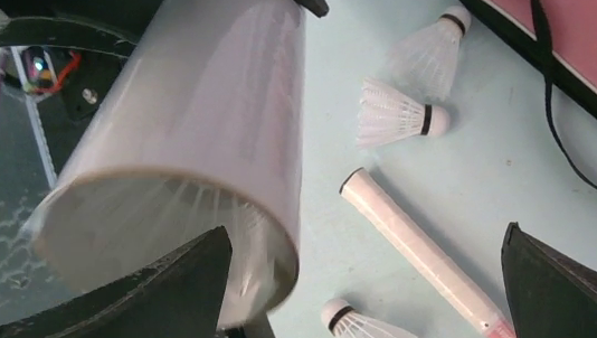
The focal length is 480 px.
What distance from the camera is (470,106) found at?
402mm

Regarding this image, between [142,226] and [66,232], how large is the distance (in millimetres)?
21

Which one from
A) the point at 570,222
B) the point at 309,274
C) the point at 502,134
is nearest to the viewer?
the point at 570,222

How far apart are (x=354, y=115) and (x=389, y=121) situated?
0.049 metres

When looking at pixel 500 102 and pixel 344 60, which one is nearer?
pixel 500 102

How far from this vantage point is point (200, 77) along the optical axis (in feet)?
0.491

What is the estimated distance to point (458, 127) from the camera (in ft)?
1.322

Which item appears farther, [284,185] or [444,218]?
[444,218]

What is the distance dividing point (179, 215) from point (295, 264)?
43mm

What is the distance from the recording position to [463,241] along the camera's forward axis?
0.384 m

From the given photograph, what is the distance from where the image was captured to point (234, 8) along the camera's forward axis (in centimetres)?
18.8

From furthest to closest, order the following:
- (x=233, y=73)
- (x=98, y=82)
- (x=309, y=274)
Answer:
(x=98, y=82)
(x=309, y=274)
(x=233, y=73)

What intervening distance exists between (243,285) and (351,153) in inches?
11.52

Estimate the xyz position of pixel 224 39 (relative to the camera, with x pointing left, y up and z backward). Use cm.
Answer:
(2.4, 4.4, -17.0)

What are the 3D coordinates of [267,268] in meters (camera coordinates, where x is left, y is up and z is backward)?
(0.009, -0.029, -0.144)

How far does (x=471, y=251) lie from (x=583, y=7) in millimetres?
214

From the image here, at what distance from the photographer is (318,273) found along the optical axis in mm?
424

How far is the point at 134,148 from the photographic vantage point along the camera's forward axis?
0.122 metres

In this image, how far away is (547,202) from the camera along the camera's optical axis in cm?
36.6

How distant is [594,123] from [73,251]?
38.0cm

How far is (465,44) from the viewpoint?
16.27 inches

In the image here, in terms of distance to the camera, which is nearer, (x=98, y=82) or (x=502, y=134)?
(x=502, y=134)

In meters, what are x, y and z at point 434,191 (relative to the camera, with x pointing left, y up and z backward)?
(-0.116, -0.019, -0.400)
